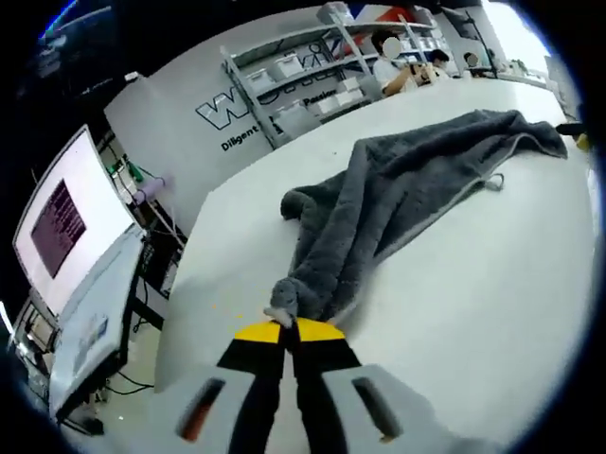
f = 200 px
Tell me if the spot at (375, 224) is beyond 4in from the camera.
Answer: yes
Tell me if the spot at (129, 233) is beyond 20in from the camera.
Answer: no
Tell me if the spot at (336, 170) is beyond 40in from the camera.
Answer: no
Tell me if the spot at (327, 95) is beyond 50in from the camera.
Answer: yes
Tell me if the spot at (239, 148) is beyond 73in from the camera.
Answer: yes
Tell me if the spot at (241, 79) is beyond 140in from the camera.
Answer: no
